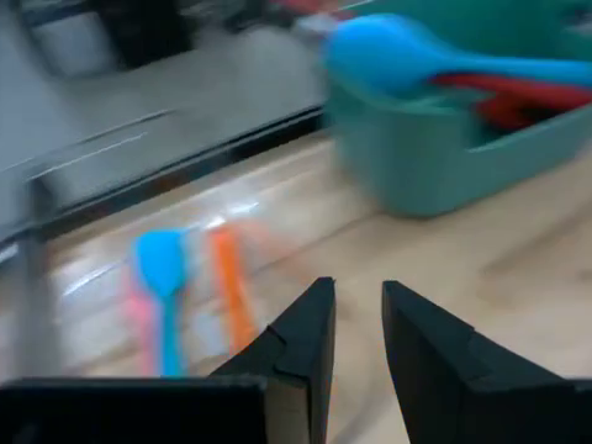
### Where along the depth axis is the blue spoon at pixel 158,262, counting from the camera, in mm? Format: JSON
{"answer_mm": 326}

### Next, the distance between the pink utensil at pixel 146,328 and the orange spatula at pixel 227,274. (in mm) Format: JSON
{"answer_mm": 71}

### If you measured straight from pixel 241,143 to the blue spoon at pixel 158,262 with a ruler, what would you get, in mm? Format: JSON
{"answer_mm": 162}

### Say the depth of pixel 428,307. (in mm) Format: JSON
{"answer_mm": 84}

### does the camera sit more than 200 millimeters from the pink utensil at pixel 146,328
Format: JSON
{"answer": true}

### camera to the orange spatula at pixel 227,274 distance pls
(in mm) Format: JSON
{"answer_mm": 323}

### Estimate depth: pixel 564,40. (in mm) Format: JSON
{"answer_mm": 374}

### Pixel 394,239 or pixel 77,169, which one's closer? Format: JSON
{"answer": "pixel 394,239"}

